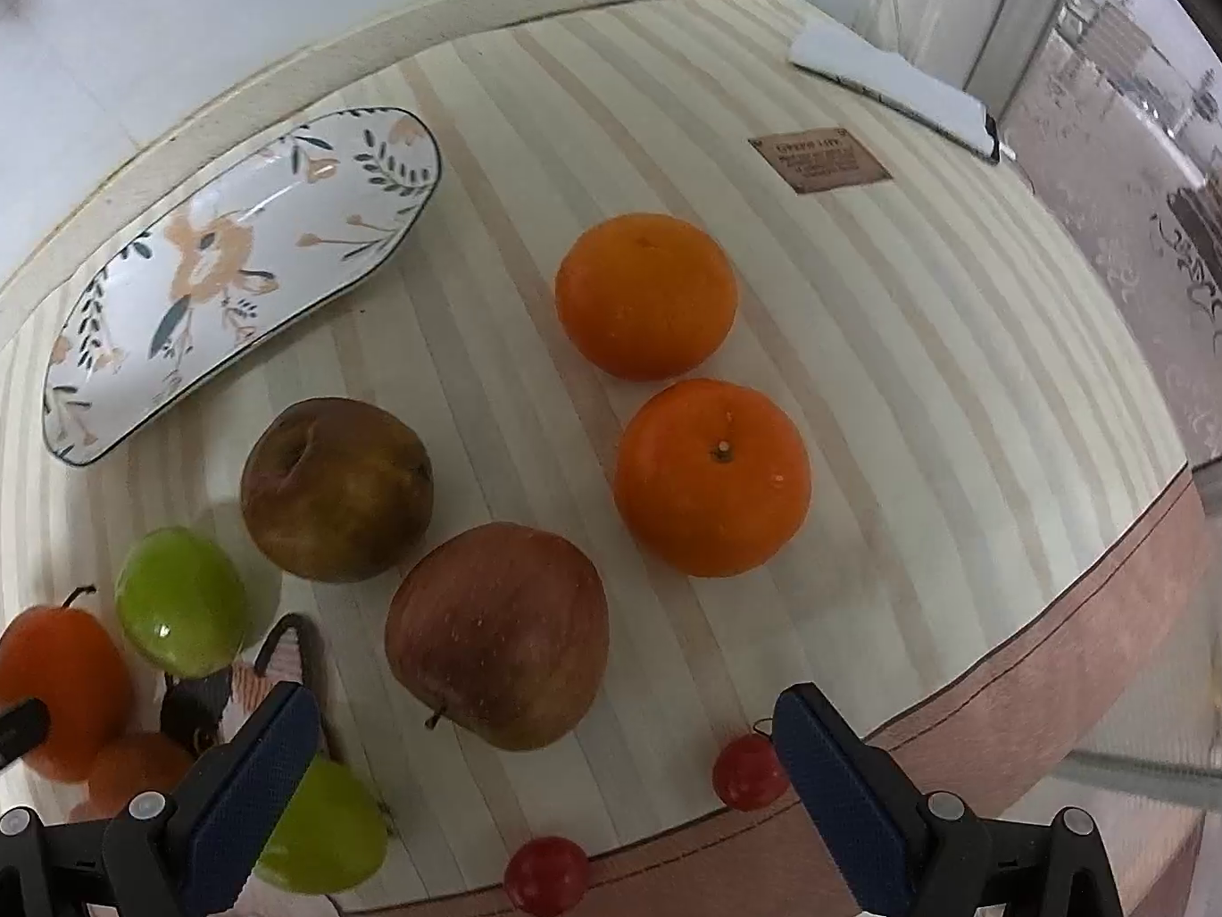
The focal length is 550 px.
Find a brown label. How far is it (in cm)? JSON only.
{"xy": [821, 161], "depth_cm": 22.3}
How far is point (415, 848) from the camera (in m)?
0.18
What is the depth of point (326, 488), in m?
0.16
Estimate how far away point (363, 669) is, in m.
0.20
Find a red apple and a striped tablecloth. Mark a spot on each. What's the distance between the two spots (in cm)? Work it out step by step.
Red apple: at (500, 634), depth: about 14.2 cm
Striped tablecloth: at (861, 370), depth: about 19.7 cm
Difference in the image plane: about 17.2 cm
Depth difference = 19.7 - 14.2 = 5.5 cm
Total distance = sqrt(difference in the image plane^2 + depth difference^2) = sqrt(17.2^2 + 5.5^2) = 18.1 cm
